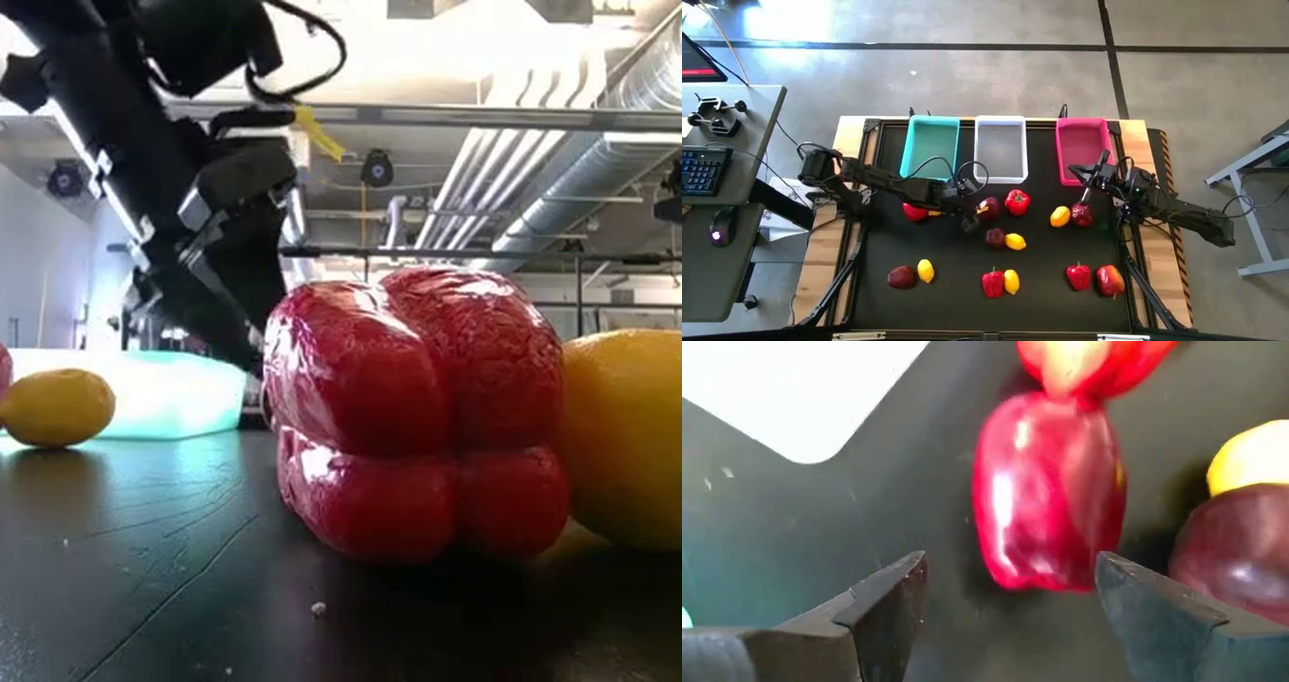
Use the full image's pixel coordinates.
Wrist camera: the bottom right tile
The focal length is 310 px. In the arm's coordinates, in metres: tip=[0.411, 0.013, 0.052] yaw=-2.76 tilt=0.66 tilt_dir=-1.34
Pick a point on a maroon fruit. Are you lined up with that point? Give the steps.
Maroon fruit: pixel (1050, 493)
Spot straight below the gripper: (1006, 574)
Offset right in the picture ≈ 0.015 m
Offset up in the picture ≈ 0.030 m
Picture right, in the arm's axes = (cos(yaw), sin(yaw)) = (cos(-2.76), sin(-2.76)) = (-0.928, -0.372)
Picture up, in the arm's axes = (-sin(yaw), cos(yaw)) = (0.372, -0.928)
Move = offset right × picture right + offset up × picture up = 0.015 × (-0.928, -0.372) + 0.030 × (0.372, -0.928) = (-0.003, -0.033) m
Target = tip + move = (0.411, 0.013) + (-0.003, -0.033) = (0.408, -0.020) m
Length of the move = √((-0.003)² + (-0.033)²) = 0.033 m
Lined up (within 0.02 m)? 0.033 ≥ 0.02, so no
